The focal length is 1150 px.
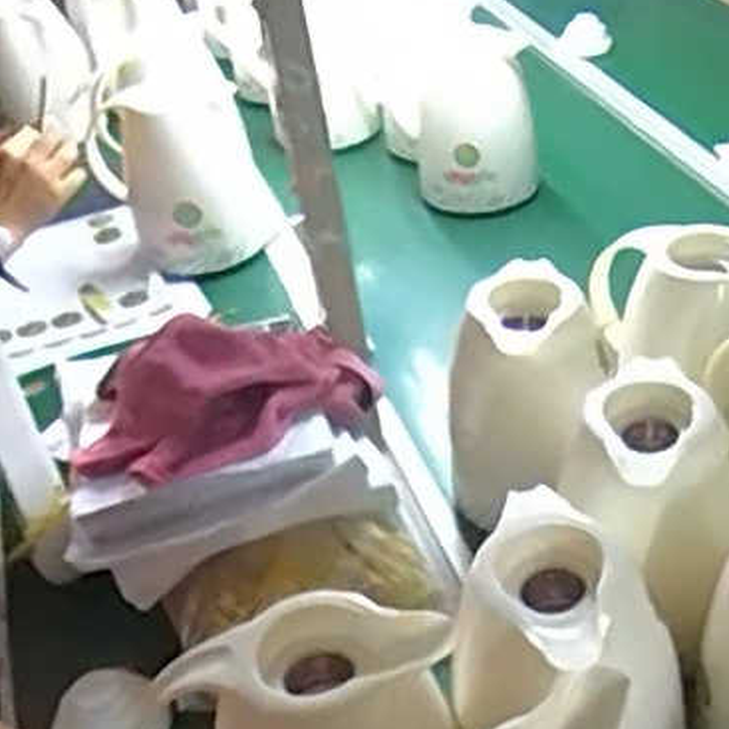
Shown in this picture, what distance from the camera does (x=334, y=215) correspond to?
0.96m

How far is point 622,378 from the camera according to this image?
2.637ft

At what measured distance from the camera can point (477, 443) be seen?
0.92 metres

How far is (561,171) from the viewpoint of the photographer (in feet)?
5.63

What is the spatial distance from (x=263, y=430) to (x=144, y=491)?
0.318 feet

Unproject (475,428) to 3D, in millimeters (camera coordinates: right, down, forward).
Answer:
(89, 50, 906)

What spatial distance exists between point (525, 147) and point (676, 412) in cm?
79.0

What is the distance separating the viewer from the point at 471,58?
154.8 centimetres

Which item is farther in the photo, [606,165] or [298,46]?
[606,165]

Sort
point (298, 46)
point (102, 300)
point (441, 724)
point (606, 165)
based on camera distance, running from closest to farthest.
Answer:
point (441, 724) → point (298, 46) → point (102, 300) → point (606, 165)

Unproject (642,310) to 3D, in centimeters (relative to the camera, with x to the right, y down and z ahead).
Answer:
(24.2, -4.7, 98.1)

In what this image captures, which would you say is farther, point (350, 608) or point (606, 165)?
point (606, 165)

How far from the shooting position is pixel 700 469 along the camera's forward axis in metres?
0.74

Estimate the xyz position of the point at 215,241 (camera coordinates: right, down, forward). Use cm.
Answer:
(-16.6, -14.0, 135.6)

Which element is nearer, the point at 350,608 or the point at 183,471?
the point at 350,608

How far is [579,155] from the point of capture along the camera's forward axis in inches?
67.00

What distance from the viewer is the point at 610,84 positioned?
171.8cm

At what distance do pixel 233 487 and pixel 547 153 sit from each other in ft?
3.39

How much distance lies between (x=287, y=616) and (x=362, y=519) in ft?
0.77

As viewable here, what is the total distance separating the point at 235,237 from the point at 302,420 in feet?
1.79

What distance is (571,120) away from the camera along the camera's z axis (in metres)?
1.74

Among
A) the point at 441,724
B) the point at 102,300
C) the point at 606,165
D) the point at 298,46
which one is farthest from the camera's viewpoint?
the point at 606,165

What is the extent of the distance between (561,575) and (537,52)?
1336 mm
